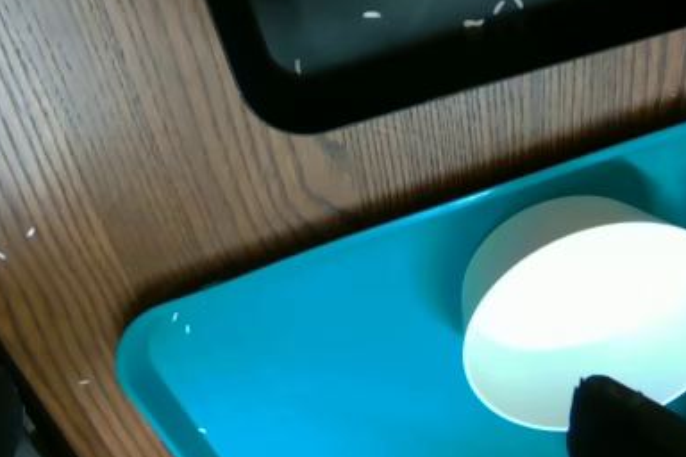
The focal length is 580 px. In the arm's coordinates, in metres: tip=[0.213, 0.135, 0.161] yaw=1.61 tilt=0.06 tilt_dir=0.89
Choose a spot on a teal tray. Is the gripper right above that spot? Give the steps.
Teal tray: pixel (292, 379)
Going straight down, the gripper lands at: (279, 99)
Offset right in the picture ≈ 0.006 m
Offset up in the picture ≈ -0.175 m
Picture right, in the arm's axes = (cos(yaw), sin(yaw)) = (cos(1.61), sin(1.61)) = (-0.039, 0.999)
Picture up, in the arm's axes = (-sin(yaw), cos(yaw)) = (-0.999, -0.039)
Move = offset right × picture right + offset up × picture up = 0.006 × (-0.039, 0.999) + (-0.175) × (-0.999, -0.039) = (0.175, 0.013) m
Goal = tip + move = (0.213, 0.135) + (0.175, 0.013) = (0.388, 0.148) m
Distance to move = √(0.175² + 0.013²) = 0.175 m
Lined up (within 0.02 m)? 0.175 ≥ 0.02, so no
